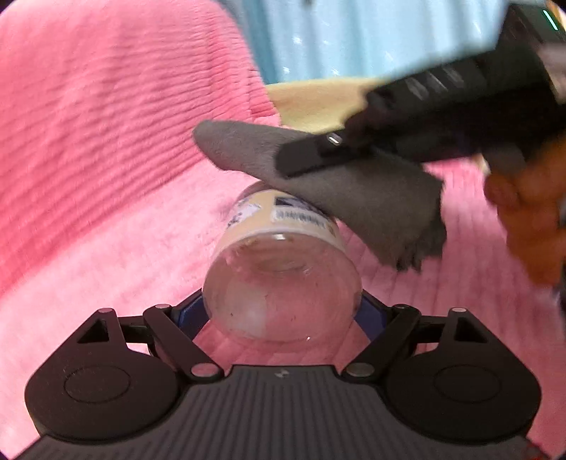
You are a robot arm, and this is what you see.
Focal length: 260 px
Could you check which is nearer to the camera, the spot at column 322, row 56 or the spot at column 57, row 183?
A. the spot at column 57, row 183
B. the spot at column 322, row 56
A
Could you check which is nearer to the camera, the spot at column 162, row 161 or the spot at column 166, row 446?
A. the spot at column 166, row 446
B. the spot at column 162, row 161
A
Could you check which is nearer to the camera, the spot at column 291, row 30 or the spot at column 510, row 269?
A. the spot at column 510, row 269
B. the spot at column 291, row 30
A
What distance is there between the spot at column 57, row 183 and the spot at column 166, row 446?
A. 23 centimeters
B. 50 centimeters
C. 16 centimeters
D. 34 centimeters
D
